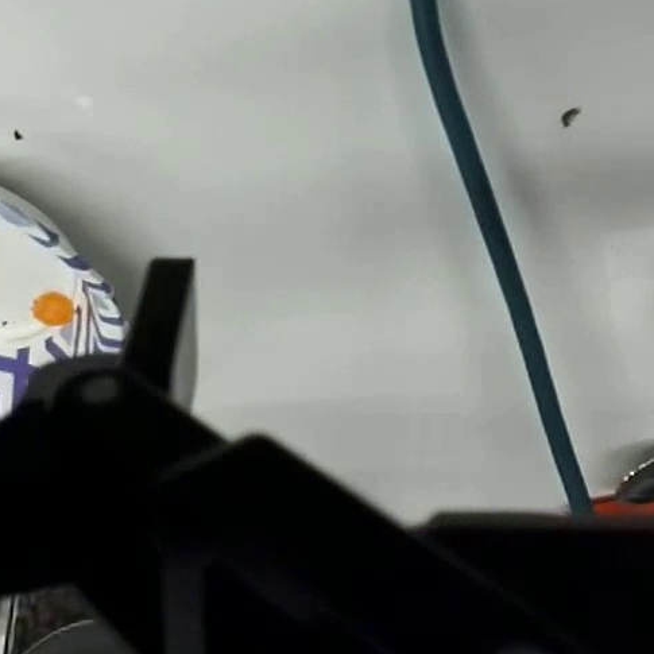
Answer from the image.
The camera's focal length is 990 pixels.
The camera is 31 cm above the work surface.
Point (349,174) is 0 cm above the work surface.
